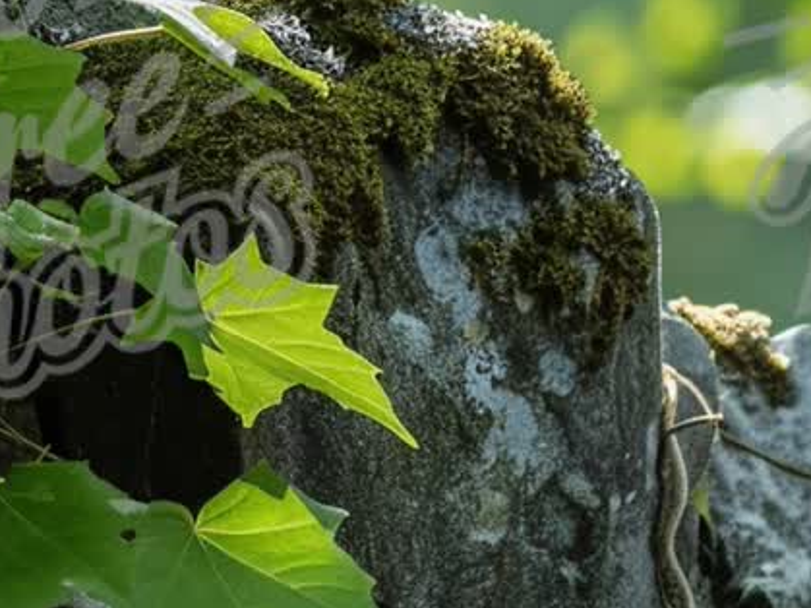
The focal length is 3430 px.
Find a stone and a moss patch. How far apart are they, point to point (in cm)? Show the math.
Stone: pixel (424, 314), depth ~ 84.9 cm
Moss patch: pixel (566, 268), depth ~ 86.4 cm
Offset across the image ~ 3.8 cm
Depth offset = 86.4 - 84.9 = 1.5 cm
Straight-line distance = sqrt(offset across the image**2 + depth offset**2) = sqrt(3.8**2 + 1.5**2) = 4.1 cm
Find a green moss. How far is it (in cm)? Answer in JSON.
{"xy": [405, 72], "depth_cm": 86.9}
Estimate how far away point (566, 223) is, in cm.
87.1
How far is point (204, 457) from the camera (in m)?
0.81
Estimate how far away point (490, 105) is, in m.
0.88
